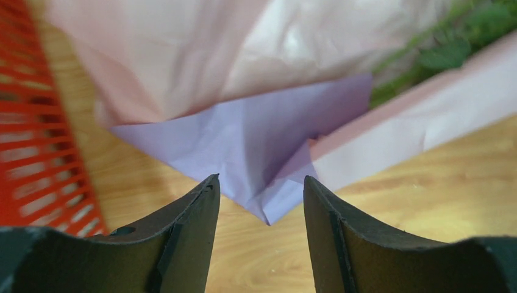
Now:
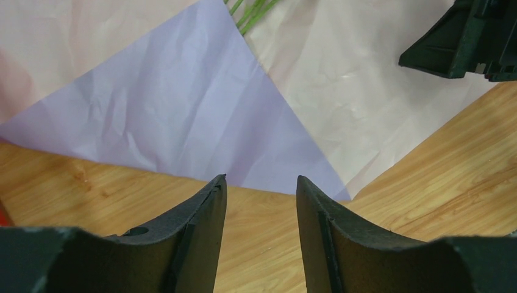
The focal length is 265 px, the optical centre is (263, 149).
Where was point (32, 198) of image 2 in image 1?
[127, 205]
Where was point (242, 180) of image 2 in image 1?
hidden
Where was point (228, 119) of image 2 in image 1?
hidden
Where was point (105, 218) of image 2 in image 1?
hidden
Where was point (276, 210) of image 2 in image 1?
hidden
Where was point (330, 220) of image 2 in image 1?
on the gripper
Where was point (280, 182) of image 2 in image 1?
hidden
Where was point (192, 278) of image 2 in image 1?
on the gripper
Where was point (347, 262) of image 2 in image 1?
on the gripper
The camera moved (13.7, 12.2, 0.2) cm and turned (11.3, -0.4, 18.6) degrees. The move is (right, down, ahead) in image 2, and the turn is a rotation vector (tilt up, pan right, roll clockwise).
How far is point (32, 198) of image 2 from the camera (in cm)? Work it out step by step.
Same point in image 1: (127, 205)
Lens distortion: small
With the camera's turn undone = (127, 205) rotated by (-11.3, 0.4, -18.6) degrees = (154, 306)
Disparity in x = 154 - 32 = 122 px
Pixels from centre = 154 - 263 = -109 px
Depth = (focal length * move right - pixels from centre * move ahead) / disparity = (265 * 13.7 - (-109) * 0.2) / 122 = (3630.5 - (-21.8)) / 122 = 3652.3 / 122 = 29.9 cm
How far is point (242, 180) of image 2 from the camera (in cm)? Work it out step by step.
Same point in image 1: hidden, so can't triangulate
Estimated depth ≈ 30.7 cm
